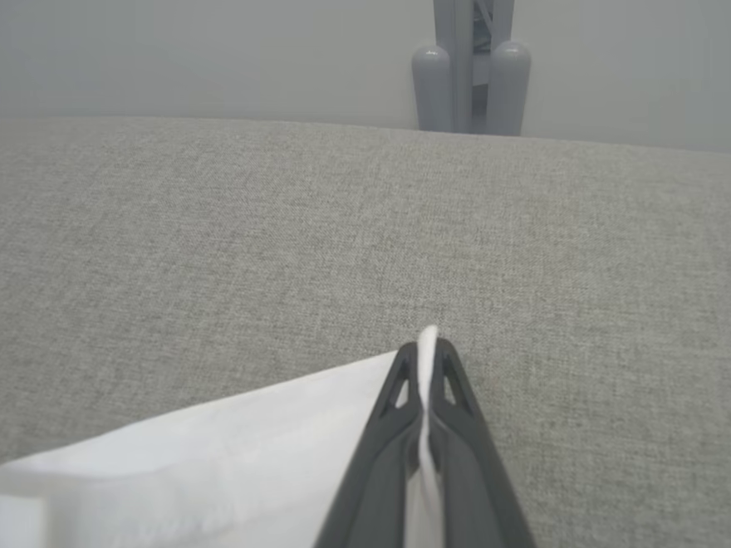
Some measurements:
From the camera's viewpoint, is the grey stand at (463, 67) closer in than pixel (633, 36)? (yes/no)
no
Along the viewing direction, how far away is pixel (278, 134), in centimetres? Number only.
20
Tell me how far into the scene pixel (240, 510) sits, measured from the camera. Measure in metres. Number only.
0.10
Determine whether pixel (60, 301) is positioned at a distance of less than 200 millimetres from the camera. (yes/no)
yes
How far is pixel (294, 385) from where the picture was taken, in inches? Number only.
5
